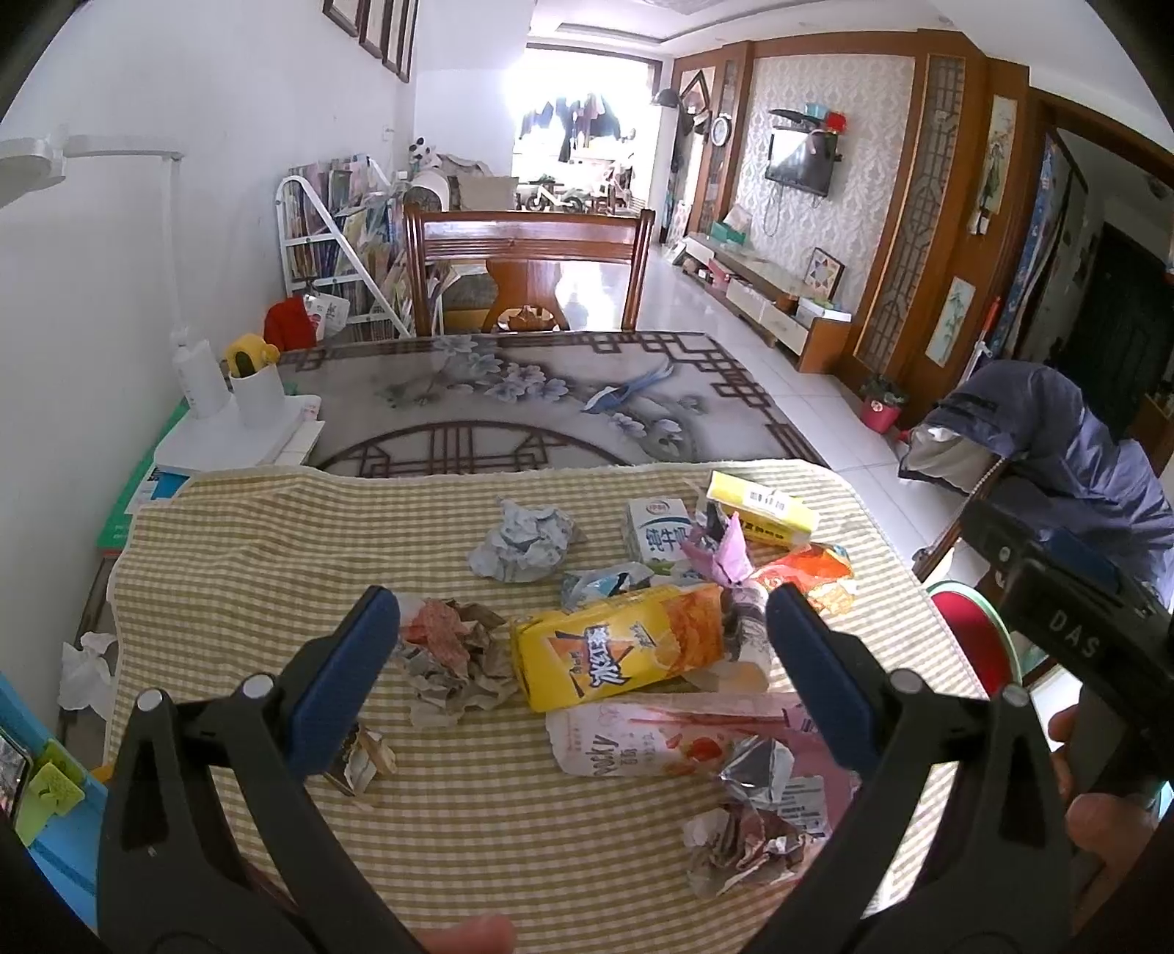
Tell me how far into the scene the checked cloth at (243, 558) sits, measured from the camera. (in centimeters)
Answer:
roughly 29.0 cm
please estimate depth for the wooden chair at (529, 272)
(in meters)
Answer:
roughly 0.704 m
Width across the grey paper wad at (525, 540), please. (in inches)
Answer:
roughly 2.4 in
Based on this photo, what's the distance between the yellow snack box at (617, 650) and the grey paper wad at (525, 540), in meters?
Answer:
roughly 0.114 m
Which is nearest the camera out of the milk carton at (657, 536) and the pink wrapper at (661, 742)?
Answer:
the pink wrapper
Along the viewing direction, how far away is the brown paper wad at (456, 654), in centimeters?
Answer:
roughly 25.2 cm
